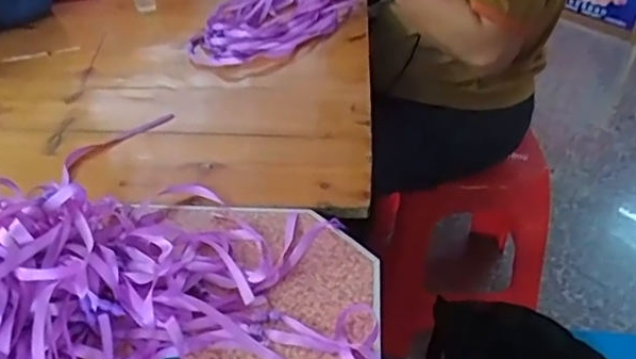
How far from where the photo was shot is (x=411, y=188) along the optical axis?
1097 mm

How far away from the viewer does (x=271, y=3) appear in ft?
3.40

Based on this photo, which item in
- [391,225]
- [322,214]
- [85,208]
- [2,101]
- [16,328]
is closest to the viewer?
[16,328]

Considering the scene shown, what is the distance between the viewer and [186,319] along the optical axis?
0.50 metres

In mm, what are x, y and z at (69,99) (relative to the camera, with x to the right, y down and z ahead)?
(-338, -109, 797)

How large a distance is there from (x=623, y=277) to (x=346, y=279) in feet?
3.68

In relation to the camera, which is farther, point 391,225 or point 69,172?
point 391,225

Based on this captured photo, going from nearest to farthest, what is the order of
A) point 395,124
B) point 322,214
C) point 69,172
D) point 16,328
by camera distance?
point 16,328
point 322,214
point 69,172
point 395,124

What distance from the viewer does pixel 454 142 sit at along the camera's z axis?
102.0cm

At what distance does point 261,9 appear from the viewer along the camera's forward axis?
1.04 meters

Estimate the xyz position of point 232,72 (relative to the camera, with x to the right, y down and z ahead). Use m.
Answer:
(-0.123, -0.151, 0.855)

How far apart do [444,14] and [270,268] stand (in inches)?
20.38

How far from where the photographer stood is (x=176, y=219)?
0.61 m

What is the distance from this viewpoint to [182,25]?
43.45 inches

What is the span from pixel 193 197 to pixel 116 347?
198 mm

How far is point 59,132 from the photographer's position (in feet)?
2.41

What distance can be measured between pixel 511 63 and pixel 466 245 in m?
0.70

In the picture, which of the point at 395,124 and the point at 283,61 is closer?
the point at 283,61

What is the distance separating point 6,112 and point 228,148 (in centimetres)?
32.8

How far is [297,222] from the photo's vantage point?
601mm

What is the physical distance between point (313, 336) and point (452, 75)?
0.61 m

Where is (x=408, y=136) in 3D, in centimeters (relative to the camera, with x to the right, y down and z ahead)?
(15.3, -7.2, 103.9)
